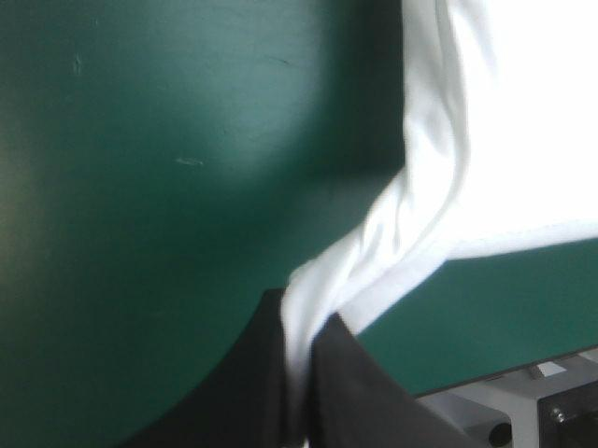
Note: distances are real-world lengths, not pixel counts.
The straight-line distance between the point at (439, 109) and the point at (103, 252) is 138 millimetres.
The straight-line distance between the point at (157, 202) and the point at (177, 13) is 70 millimetres.
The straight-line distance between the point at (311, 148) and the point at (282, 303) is 92 millimetres.
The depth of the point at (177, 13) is 169 millimetres.
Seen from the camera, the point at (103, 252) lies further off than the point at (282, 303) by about 72 millimetres.
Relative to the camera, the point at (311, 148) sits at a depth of 186 millimetres.
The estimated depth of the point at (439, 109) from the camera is 173 millimetres.
